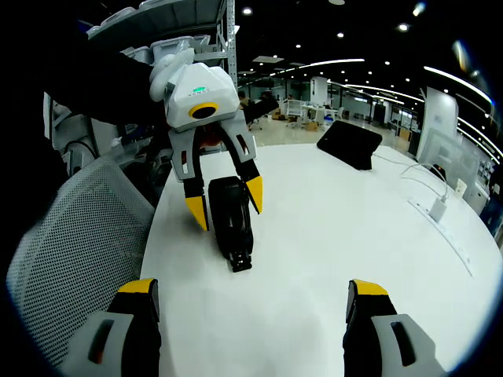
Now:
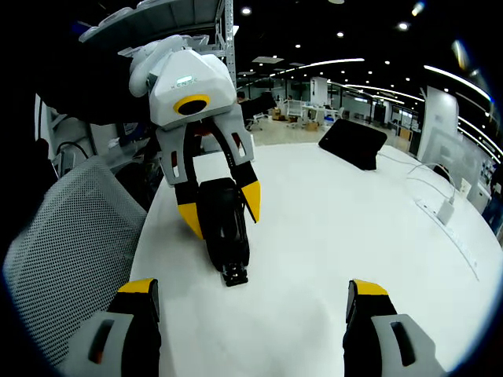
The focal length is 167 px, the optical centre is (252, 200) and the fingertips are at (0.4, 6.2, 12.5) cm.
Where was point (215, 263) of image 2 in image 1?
[222, 252]
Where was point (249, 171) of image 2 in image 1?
[252, 168]
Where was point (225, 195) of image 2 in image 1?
[232, 191]
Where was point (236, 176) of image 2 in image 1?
[241, 172]
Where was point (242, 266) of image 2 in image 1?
[247, 254]
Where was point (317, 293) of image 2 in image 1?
[315, 290]
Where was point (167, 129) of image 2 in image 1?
[179, 130]
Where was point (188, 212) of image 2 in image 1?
[195, 205]
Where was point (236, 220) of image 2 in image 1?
[242, 212]
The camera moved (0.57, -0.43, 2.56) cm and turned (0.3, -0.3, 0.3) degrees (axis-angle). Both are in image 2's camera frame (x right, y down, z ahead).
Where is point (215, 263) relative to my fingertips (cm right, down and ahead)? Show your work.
Match in image 1: (222, 252)
Lens distortion: too large to triangulate
Estimated depth ≈ 16.5 cm
Right of the camera ≈ -3.9 cm
Down from the camera ≈ 6.7 cm
From the fingertips = (right, down, depth) − fingertips = (-3.9, 6.7, 16.5) − (0.4, 6.2, 12.5) = (-4.3, 0.5, 4.0) cm
Between the fingers? no
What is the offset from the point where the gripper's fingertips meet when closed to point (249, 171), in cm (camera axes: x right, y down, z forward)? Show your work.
Match in image 1: (252, 168)
Lens distortion: small
With the camera's turn undone = (252, 168) rotated by (-0.3, 0.3, -0.3) degrees = (253, 169)
Shift in x = 253 − 249 = 4 px, too small to triangulate
Estimated depth ≈ 17.2 cm
Right of the camera = (x − centre x) × depth / focal length = (249 − 252) × 17.2 / 167 = -0.3 cm
Down from the camera = (y − centre y) × depth / focal length = (171 − 200) × 17.2 / 167 = -3.0 cm
From the fingertips = (right, down, depth) − fingertips = (-0.3, -3.0, 17.2) − (0.4, 6.2, 12.5) = (-0.7, -9.2, 4.7) cm
Between the fingers? no
